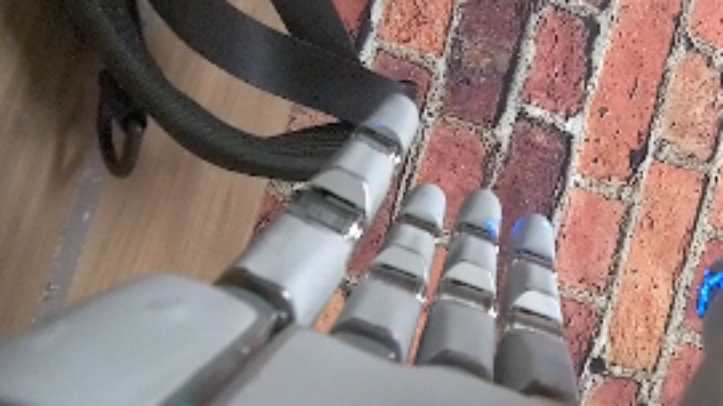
[request] pixel (396, 145) vs pixel (462, 1), which is further away
[reply] I think pixel (462, 1).
[request] At what distance from the camera does pixel (654, 260) appear?
[reply] 513 millimeters from the camera.
[request] the depth at pixel (76, 257)?
[reply] Roughly 285 millimeters from the viewpoint.
[request] 600 millimeters — is pixel (342, 94) closer than that to the camera? True or false?
[reply] True
[request] please estimate depth for pixel (646, 134)
[reply] I'd say 516 millimeters.
[request] i need the depth for pixel (662, 137)
[reply] Roughly 513 millimeters from the viewpoint.
[request] Estimate the distance that separates pixel (654, 260) and pixel (342, 94).
[reply] roughly 374 millimeters
